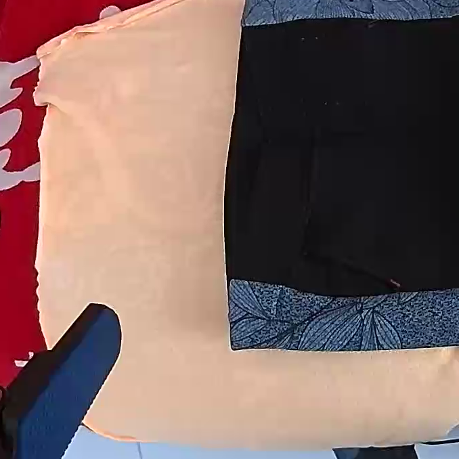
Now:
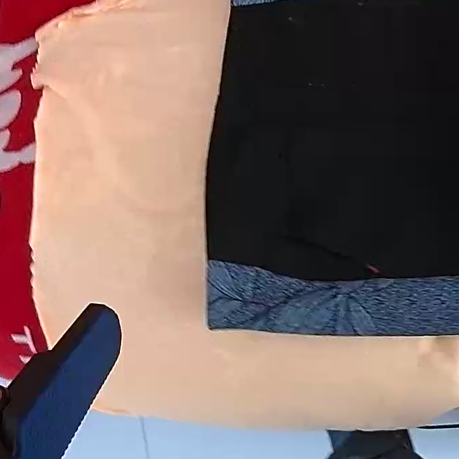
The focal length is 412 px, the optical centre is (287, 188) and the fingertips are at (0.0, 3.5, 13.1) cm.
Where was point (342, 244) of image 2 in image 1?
[358, 259]
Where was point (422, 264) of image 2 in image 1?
[438, 277]
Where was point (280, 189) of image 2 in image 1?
[300, 207]
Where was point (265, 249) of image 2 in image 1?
[284, 266]
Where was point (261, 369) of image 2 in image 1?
[281, 388]
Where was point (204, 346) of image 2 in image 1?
[222, 366]
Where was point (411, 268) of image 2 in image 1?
[429, 281]
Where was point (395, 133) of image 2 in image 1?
[409, 150]
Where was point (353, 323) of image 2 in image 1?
[378, 338]
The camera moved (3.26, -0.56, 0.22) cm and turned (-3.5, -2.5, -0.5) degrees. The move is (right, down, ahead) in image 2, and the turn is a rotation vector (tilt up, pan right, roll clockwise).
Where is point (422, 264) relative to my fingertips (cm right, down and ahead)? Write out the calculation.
In image 1: (438, 277)
Lens distortion: too large to triangulate
Depth: about 30.5 cm
Right of the camera: about 10.5 cm
Down from the camera: about 5.9 cm
Offset = (right, down, depth) - fingertips = (10.5, 5.9, 30.5) - (0.0, 3.5, 13.1) = (10.5, 2.4, 17.4) cm
Would closing now pinch that exact spot? no
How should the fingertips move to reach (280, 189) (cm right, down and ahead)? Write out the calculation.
In image 1: (300, 207)
Lens distortion: small
With the camera's turn undone = (300, 207) rotated by (3.5, 2.5, 0.5) degrees = (318, 182)
Disparity in x = 318 - 280 = 38 px
Pixels from centre = 318 - 287 = 31 px
Depth = (focal length * move right - pixels from centre * move ahead) / disparity = (412 * 3.26 - 31 * 0.22) / 38 = (1343.12 - 6.82) / 38 = 1336.3 / 38 = 35.2 cm
Right of the camera = (x - centre x) * depth / focal length = (280 - 287) * 35.2 / 412 = -0.6 cm
Down from the camera = (y - centre y) * depth / focal length = (189 - 188) * 35.2 / 412 = 0.1 cm
Offset = (right, down, depth) - fingertips = (-0.6, 0.1, 35.2) - (0.0, 3.5, 13.1) = (-0.6, -3.4, 22.1) cm
Would closing now pinch that exact spot? no
